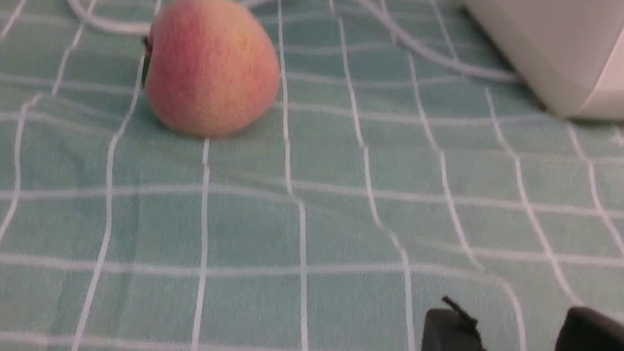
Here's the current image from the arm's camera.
Q: Give an estimate of the distance between the spot at (405, 7) and the spot at (363, 161). (Unit: cm) Just the number.
A: 23.3
Q: Could you estimate how far the spot at (127, 221) is from the camera? (Unit: cm) Just the number.
A: 28.5
Q: The spot at (363, 161): more than 20 centimeters from the lens or not? (yes/no)
A: yes
Q: How far does the camera sit from the spot at (201, 34)? (Unit: cm) Just the number.
A: 31.0
Q: How much further away from here is the spot at (363, 196) than the spot at (117, 182)? (Unit: cm) Just the number.
A: 4.9
Q: i need the depth for the spot at (165, 177)
(Unit: cm) Just the number.
A: 29.4
Q: Find the distance between the spot at (117, 182) and the spot at (363, 196). (Unit: cm) Just the number.
A: 13.5
